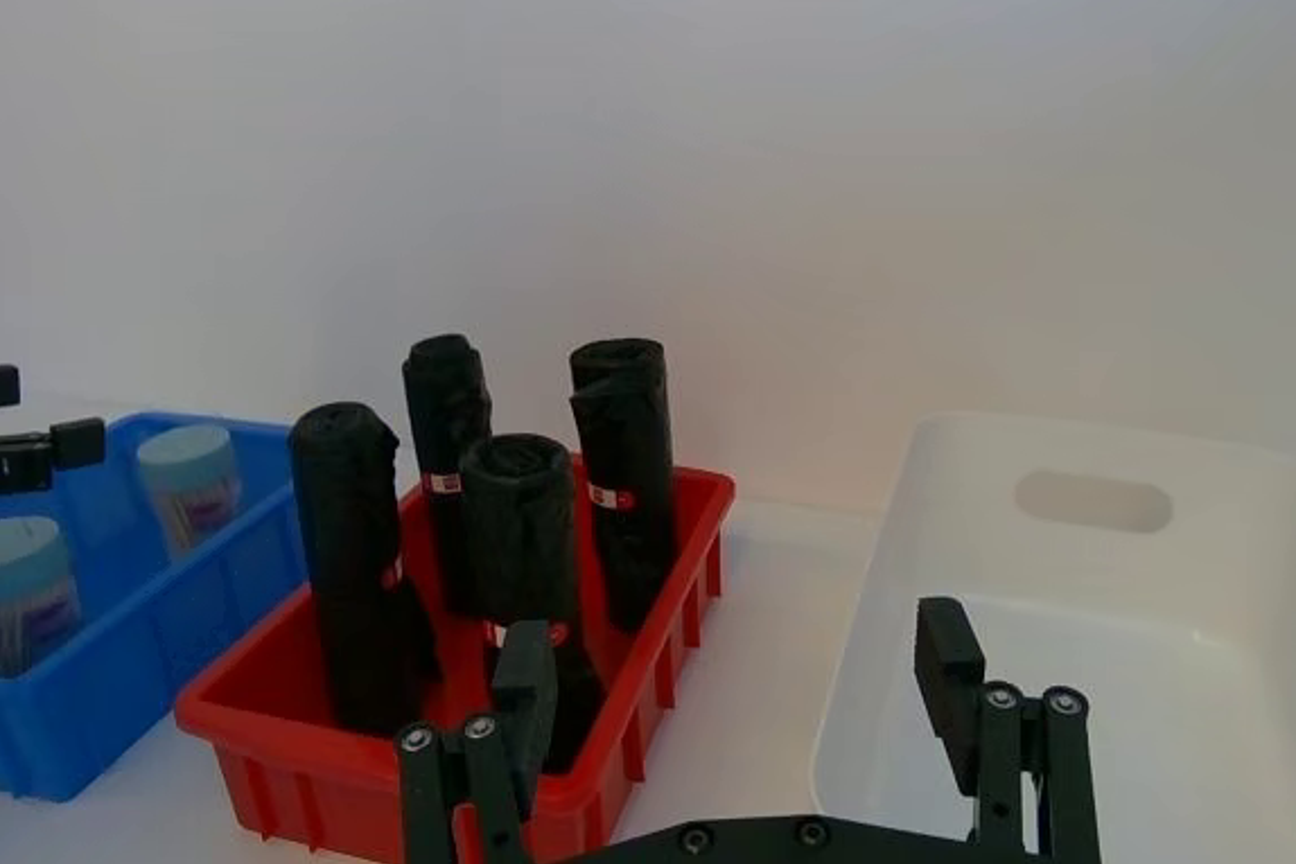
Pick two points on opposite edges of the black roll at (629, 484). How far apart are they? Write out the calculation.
Actual size ~ 4.1 cm
Opposite edges: (590, 488), (671, 481)
Size in pixels = sqrt((671 - 590)**2 + (488 - 481)**2) = 81 px
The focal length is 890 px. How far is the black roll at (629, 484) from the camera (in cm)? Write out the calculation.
Depth = focal length * actual size / size in pixels = 890 * 4.1 / 81 = 45.0 cm
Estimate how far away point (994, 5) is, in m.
0.466
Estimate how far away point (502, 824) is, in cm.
12.0
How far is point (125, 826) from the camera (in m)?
0.381
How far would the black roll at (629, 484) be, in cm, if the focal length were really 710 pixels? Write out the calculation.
Depth = focal length * actual size / size in pixels = 710 * 4.1 / 81 = 35.9 cm
